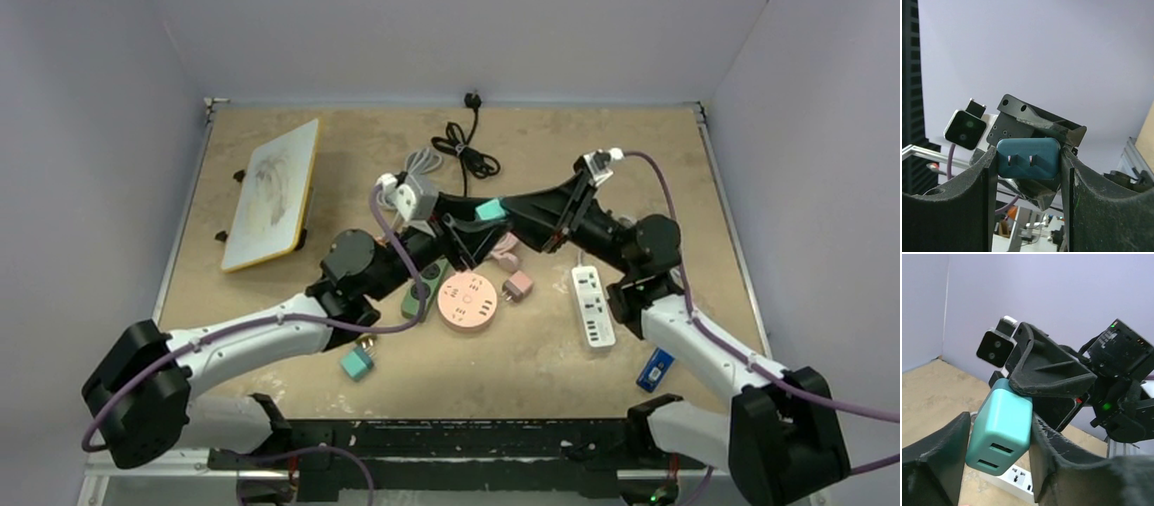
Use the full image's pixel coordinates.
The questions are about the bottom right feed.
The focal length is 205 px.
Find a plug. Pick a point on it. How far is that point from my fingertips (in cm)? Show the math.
Where the fingertips would meet: at (998, 416), depth ≈ 14.8 cm
Plug: at (999, 435), depth ≈ 10.5 cm
Forward = object depth - fingertip depth = 10.5 - 14.8 = -4.3 cm
Right of the fingertips ≈ 0.3 cm
Down from the fingertips ≈ 0.3 cm
Total distance = sqrt(forward^2 + right^2 + down^2) = sqrt((-4.3)^2 + 0.3^2 + 0.3^2) = 4.3 cm
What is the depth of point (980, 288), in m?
0.707
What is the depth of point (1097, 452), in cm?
60.5
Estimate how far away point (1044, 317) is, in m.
0.641
